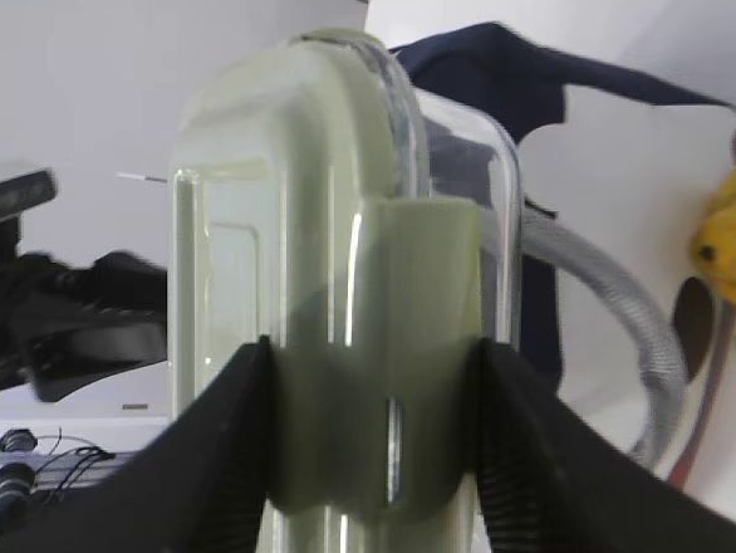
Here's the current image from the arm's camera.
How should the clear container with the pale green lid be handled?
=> Grip it firmly but gently by its sides, without prying at the lid, so it doesn't slip or pop open.
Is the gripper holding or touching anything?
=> Yes, it appears to be holding a clear container by its pale green lid.
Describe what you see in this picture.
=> A clear container with a pale green lid is seen up close between dark gripper fingers, with dark blue fabric, a grey band and part of a yellow object on a pale surface behind it, and black equipment at the left.
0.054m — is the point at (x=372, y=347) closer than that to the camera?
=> No
